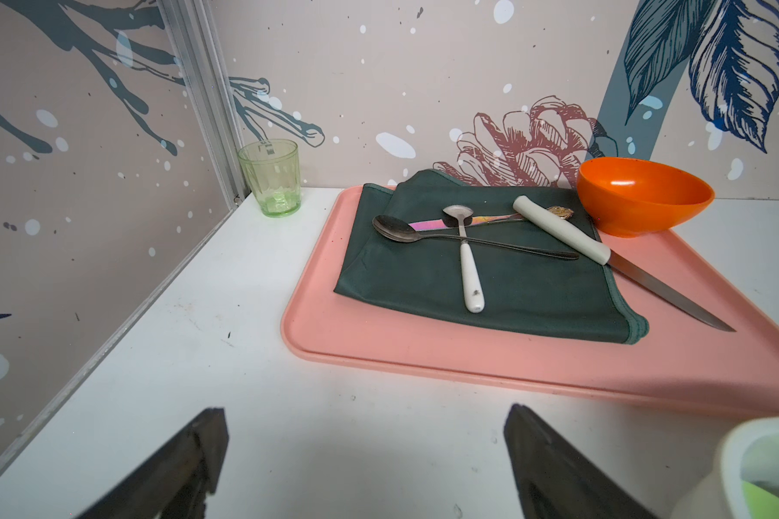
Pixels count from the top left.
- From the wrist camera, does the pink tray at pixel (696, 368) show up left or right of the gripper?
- right
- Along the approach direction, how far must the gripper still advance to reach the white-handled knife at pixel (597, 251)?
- 196mm
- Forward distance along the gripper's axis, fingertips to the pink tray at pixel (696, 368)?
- 88mm
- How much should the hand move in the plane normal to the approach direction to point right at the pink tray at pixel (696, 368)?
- right 236mm; down 75mm
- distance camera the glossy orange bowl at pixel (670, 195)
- 317mm
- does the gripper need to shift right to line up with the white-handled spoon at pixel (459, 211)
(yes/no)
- yes
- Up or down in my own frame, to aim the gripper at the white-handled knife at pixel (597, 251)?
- down
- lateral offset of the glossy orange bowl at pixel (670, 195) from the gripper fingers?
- right 332mm
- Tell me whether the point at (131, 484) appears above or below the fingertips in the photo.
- below
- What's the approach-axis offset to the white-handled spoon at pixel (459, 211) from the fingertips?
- 280mm
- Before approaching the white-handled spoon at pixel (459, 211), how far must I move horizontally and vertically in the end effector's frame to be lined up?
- right 115mm; down 31mm
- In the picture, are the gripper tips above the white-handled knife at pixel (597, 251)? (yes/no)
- no
